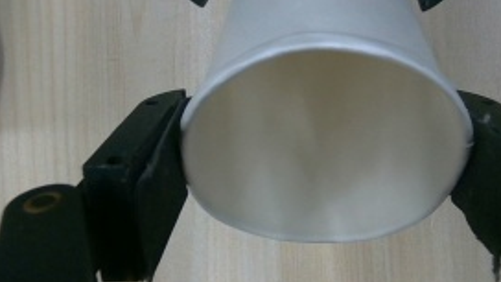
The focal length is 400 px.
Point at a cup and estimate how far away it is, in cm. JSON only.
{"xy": [361, 179], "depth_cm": 9.3}
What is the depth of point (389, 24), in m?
0.075
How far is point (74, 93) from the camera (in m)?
0.215
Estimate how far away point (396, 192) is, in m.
0.090
